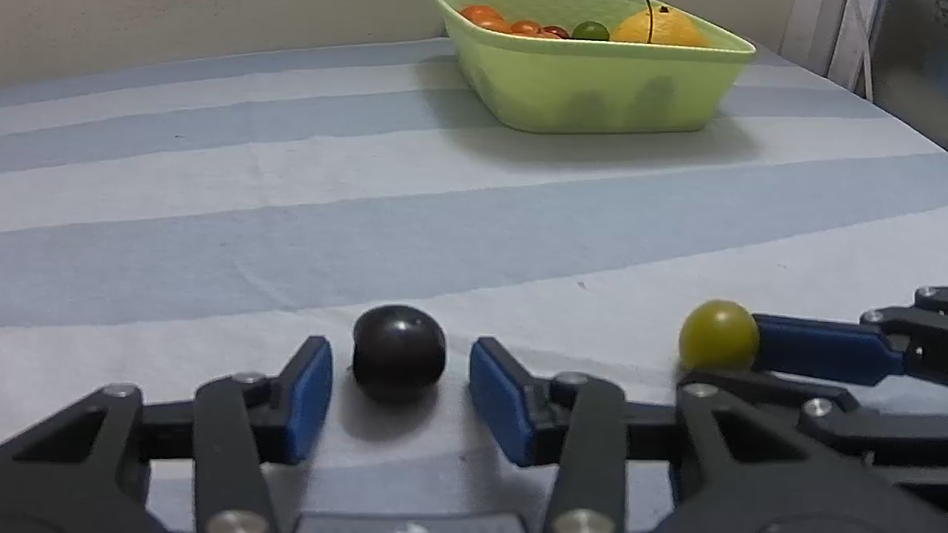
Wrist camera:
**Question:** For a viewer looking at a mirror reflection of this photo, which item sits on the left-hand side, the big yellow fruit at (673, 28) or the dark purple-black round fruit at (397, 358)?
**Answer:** The big yellow fruit

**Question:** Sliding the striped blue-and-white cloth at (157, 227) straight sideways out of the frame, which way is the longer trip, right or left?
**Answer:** Right

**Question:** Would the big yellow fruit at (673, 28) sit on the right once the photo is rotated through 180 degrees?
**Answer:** No

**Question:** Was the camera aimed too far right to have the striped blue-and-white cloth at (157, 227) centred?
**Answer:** Yes

